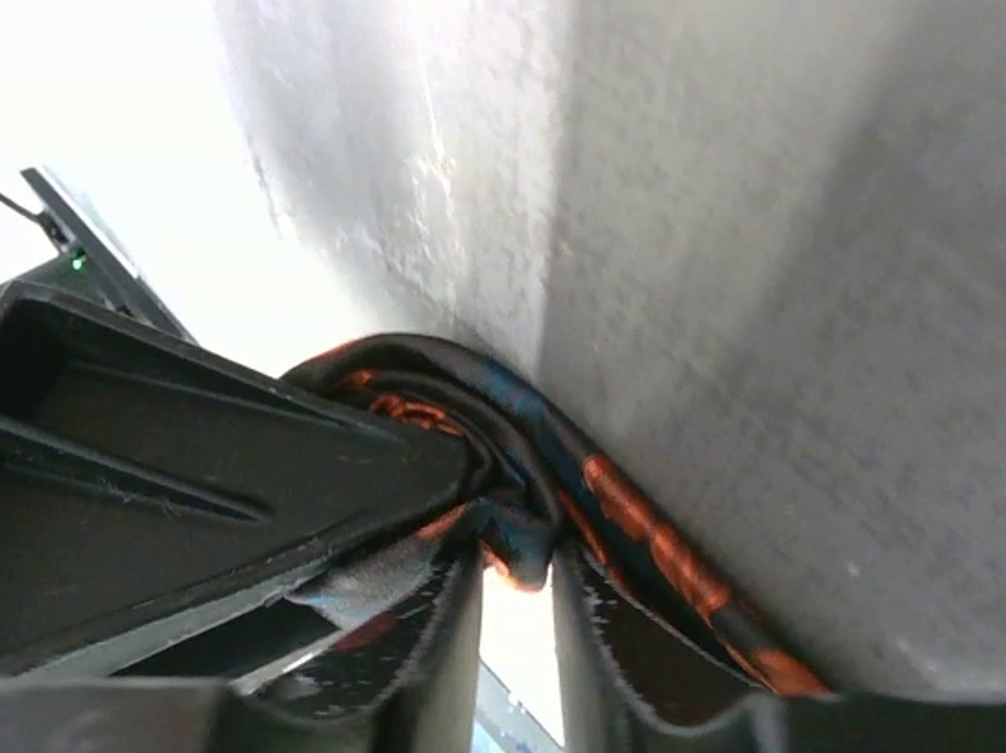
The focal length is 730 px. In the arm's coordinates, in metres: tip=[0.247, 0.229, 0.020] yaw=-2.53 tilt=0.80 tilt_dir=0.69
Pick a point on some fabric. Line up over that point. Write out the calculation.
Fabric: at (541, 480)
Going straight down, the gripper lands at: (517, 547)
Offset right in the picture ≈ 0.003 m
Offset up in the picture ≈ 0.025 m
Picture right, in the arm's axes = (cos(yaw), sin(yaw)) = (cos(-2.53), sin(-2.53)) = (-0.819, -0.574)
Picture up, in the arm's axes = (-sin(yaw), cos(yaw)) = (0.574, -0.819)
Move = offset right × picture right + offset up × picture up = 0.003 × (-0.819, -0.574) + 0.025 × (0.574, -0.819) = (0.012, -0.022) m
New position = tip + move = (0.247, 0.229) + (0.012, -0.022) = (0.259, 0.207) m
Length of the move = √(0.012² + (-0.022)²) = 0.025 m
Lined up before the move (within 0.02 m)? 0.025 ≥ 0.02, so no
